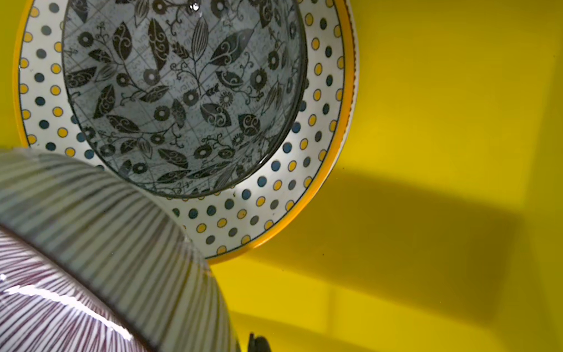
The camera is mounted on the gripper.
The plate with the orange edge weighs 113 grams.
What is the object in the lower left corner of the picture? It is a striped bowl.
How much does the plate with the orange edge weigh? 113 grams
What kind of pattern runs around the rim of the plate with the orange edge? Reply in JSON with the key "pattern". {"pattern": "polka dots"}
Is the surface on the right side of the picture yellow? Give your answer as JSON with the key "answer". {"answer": "yes"}
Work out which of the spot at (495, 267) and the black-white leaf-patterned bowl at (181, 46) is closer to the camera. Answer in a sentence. Of the spot at (495, 267) and the black-white leaf-patterned bowl at (181, 46), the lower depth value goes to the black-white leaf-patterned bowl at (181, 46).
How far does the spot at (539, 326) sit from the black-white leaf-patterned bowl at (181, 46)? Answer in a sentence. Measured point to point, the black-white leaf-patterned bowl at (181, 46) and the spot at (539, 326) are 222 millimeters apart.
